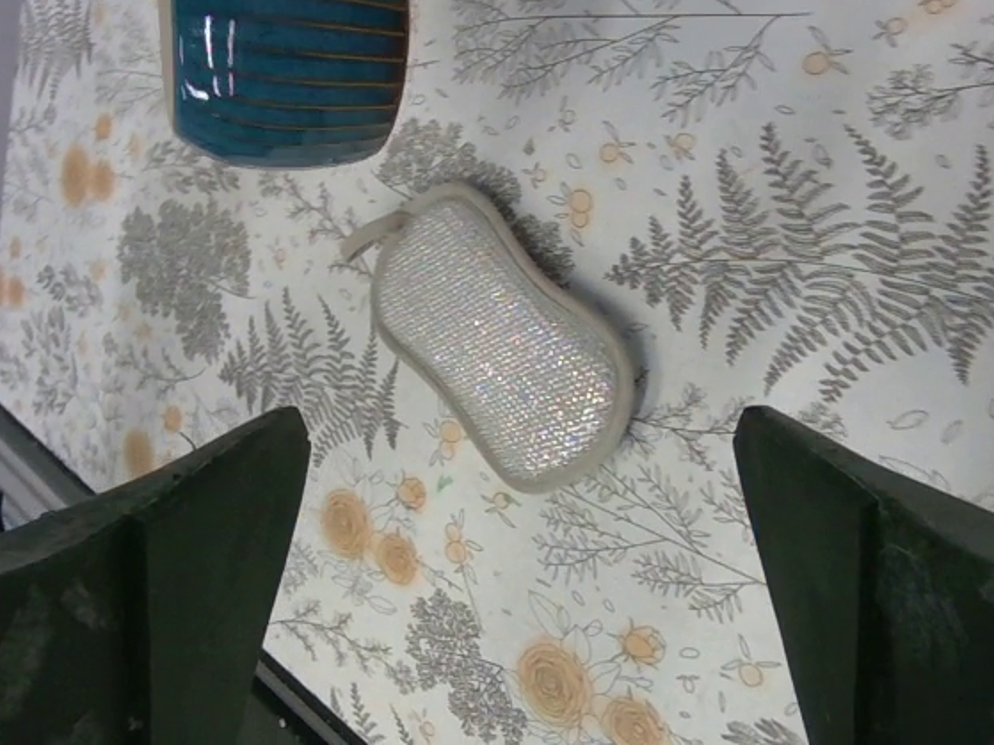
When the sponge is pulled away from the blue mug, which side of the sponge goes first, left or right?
right

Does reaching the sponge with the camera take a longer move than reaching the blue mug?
yes

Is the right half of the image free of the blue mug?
yes

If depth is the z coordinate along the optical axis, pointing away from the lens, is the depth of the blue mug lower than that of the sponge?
yes

